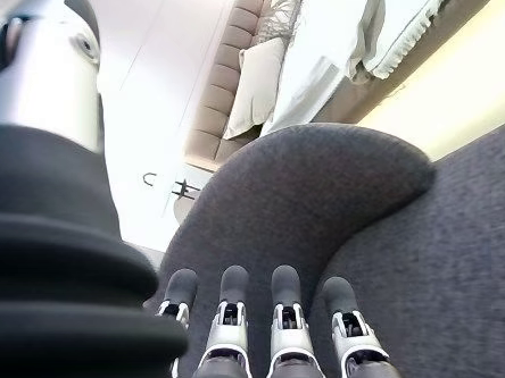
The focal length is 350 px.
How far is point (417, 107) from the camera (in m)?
1.393
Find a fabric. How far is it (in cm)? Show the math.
Location: (262, 61)
Endpoints: (247, 129), (264, 42)
Apparent size = sqrt((264 - 247)**2 + (129 - 42)**2) = 89 px
Physical size ~ 57.1 cm
Distance from the camera = focal length * physical size / apparent size = 350 * 57.1 / 89 = 224.6 cm
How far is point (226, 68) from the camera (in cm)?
247.9
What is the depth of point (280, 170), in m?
0.725
